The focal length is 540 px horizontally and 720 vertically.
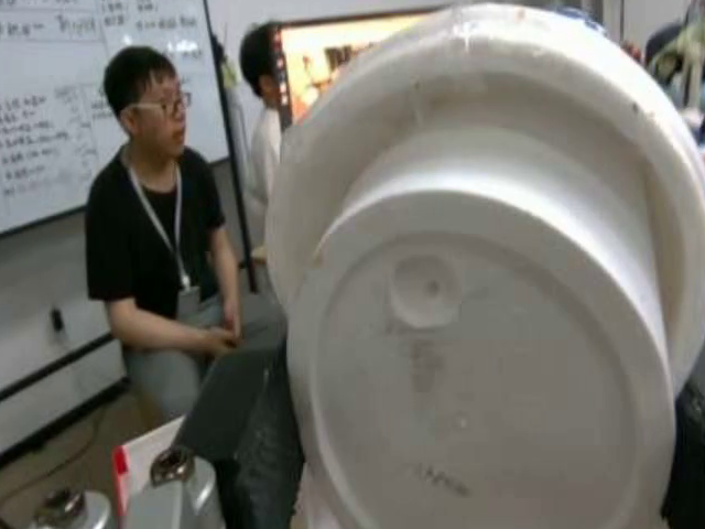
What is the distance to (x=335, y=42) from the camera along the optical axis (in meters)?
1.308

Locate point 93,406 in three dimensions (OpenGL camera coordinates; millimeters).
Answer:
(-1159, -482, -2533)

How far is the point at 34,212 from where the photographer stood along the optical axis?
7.824 feet

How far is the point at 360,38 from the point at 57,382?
2.053 metres

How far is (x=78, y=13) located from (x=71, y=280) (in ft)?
2.999

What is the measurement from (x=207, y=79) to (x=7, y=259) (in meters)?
1.099

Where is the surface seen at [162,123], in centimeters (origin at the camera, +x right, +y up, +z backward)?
(-57.5, 32.1, -172.2)

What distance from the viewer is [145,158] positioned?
176.1 cm

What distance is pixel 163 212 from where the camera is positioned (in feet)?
5.960

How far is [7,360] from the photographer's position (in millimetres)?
2536

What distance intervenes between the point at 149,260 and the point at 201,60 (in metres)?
1.297

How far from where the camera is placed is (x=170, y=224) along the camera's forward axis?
1836 millimetres

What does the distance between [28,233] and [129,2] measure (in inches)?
35.46

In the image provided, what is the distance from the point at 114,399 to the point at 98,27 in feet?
4.093

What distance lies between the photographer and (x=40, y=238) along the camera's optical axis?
2.583 meters

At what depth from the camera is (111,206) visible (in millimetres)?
1754

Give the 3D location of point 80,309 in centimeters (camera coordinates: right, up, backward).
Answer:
(-130.2, -16.5, -273.6)

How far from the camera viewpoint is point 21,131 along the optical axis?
2.334 metres
